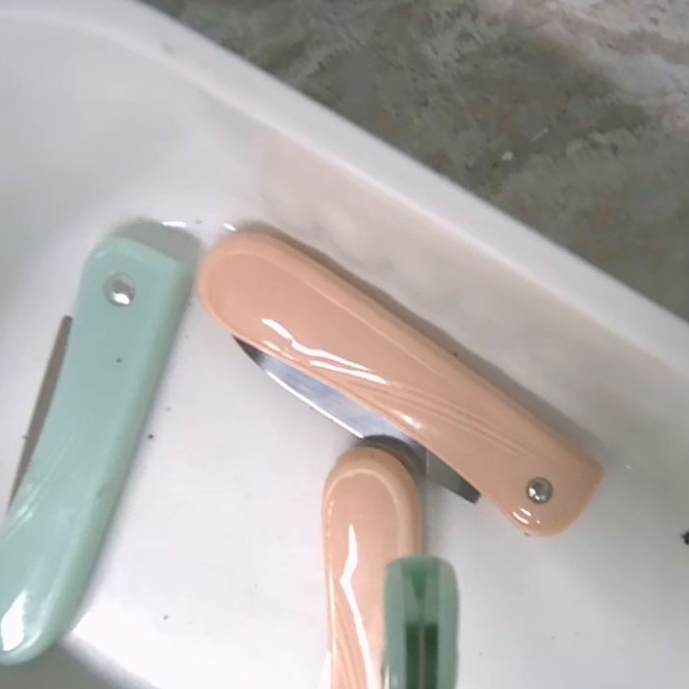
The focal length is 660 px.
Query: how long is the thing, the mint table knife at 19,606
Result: Approx. 0.095 m.
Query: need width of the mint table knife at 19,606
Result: Approx. 0.021 m.
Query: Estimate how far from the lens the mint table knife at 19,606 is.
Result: Approx. 0.151 m.
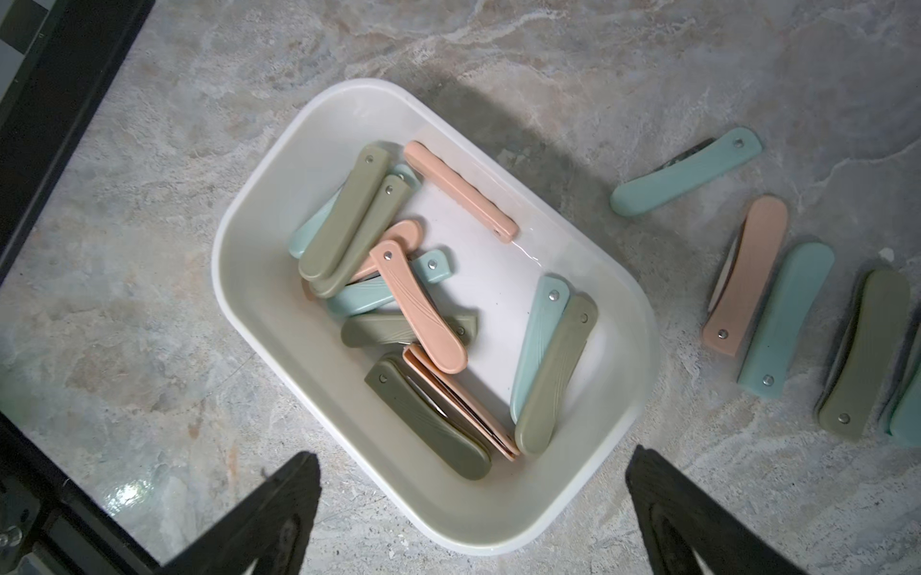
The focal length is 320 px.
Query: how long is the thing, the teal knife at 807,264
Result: Approx. 0.098 m.
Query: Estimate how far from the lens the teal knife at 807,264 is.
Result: Approx. 0.204 m.
